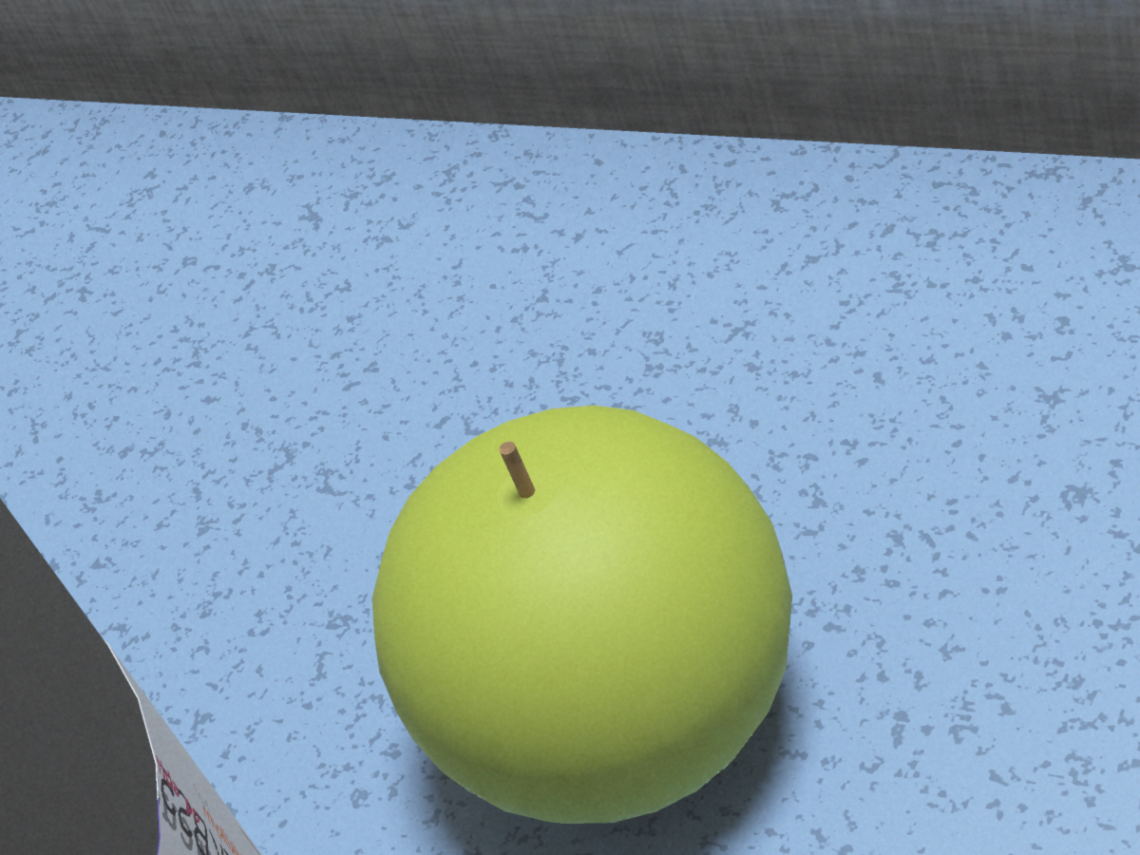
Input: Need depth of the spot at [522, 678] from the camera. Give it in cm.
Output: Around 31.4 cm.
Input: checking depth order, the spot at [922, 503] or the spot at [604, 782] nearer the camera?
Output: The spot at [604, 782] is the nearer one.
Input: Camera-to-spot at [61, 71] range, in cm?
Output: The depth is 59.0 cm.
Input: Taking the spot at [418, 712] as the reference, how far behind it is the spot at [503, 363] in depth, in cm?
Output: Close to 10.5 cm.
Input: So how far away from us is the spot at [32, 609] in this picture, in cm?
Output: It's about 16.7 cm away.
